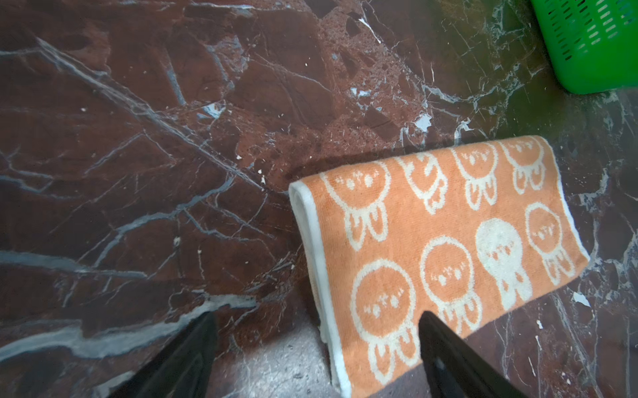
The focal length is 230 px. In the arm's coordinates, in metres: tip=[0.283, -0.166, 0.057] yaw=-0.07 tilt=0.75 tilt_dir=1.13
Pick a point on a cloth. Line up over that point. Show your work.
Cloth: at (444, 231)
Spot straight below the gripper: (289, 302)
Offset right in the picture ≈ 0.113 m
Offset up in the picture ≈ 0.044 m
Picture right, in the arm's axes = (cos(yaw), sin(yaw)) = (cos(-0.07), sin(-0.07)) = (0.998, -0.070)
Picture up, in the arm's axes = (-sin(yaw), cos(yaw)) = (0.070, 0.998)
Move = offset right * picture right + offset up * picture up = 0.113 * (0.998, -0.070) + 0.044 * (0.070, 0.998) = (0.116, 0.036) m
Target = tip + move = (0.283, -0.166) + (0.116, 0.036) = (0.399, -0.130) m
Length of the move = sqrt(0.116^2 + 0.036^2) = 0.121 m
Lined up to begin with (within 0.02 m)? 0.121 >= 0.02, so no
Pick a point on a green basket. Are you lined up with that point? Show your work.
Green basket: at (579, 33)
Spot straight below the gripper: (289, 302)
Offset right in the picture ≈ 0.318 m
Offset up in the picture ≈ 0.256 m
Picture right, in the arm's axes = (cos(yaw), sin(yaw)) = (cos(-0.07), sin(-0.07)) = (0.998, -0.070)
Picture up, in the arm's axes = (-sin(yaw), cos(yaw)) = (0.070, 0.998)
Move = offset right * picture right + offset up * picture up = 0.318 * (0.998, -0.070) + 0.256 * (0.070, 0.998) = (0.335, 0.233) m
Target = tip + move = (0.283, -0.166) + (0.335, 0.233) = (0.618, 0.067) m
Length of the move = sqrt(0.335^2 + 0.233^2) = 0.408 m
Lined up (within 0.02 m)? 0.408 >= 0.02, so no
